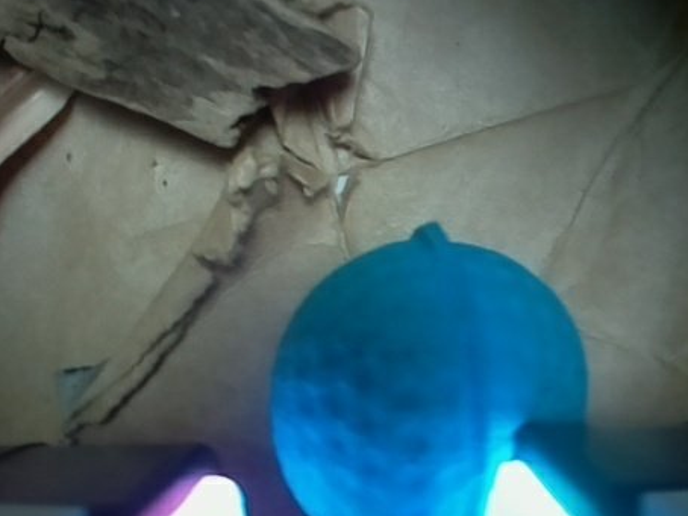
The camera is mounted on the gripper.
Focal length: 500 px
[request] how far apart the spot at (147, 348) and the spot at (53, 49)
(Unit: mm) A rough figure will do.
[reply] 44 millimeters
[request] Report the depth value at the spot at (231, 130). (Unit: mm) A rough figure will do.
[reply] 69 millimeters
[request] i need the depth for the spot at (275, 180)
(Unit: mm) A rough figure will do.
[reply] 73 millimeters
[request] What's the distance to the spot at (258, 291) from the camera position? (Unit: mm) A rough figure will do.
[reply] 77 millimeters
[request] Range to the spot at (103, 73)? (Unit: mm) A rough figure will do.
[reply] 66 millimeters
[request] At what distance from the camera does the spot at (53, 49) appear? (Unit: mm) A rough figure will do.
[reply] 65 millimeters
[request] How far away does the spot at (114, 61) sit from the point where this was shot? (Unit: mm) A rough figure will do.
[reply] 65 millimeters
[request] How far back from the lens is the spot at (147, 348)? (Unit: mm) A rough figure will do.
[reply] 75 millimeters
